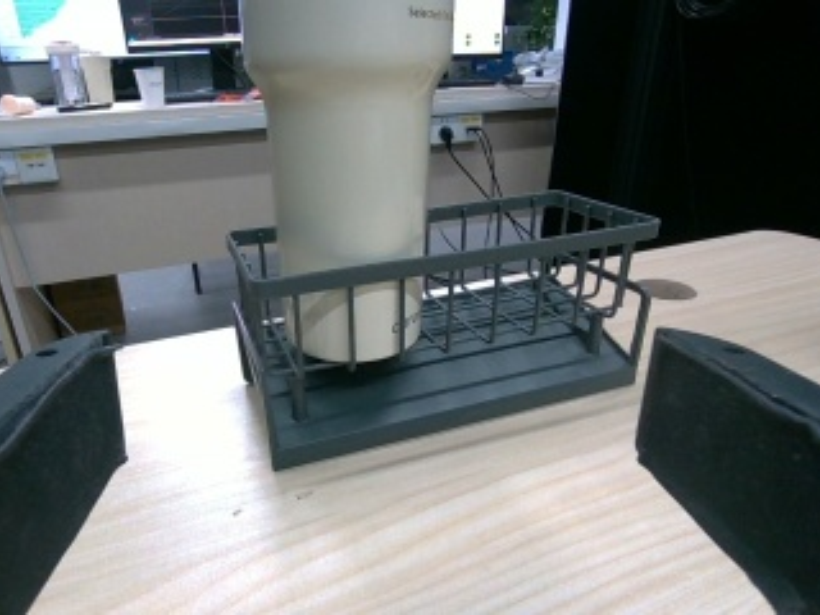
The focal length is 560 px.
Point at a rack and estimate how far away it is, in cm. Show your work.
Pixel: (513, 352)
Opposite edges: (438, 208), (465, 424)
Apparent size = sqrt((465 - 438)^2 + (424 - 208)^2) = 218 px
Physical size ≈ 13.8 cm
Depth = focal length * physical size / apparent size = 560 * 13.8 / 218 = 35.4 cm
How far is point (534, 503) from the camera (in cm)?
25.8
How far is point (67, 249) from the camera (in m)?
1.45
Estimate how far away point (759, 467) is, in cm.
7.0
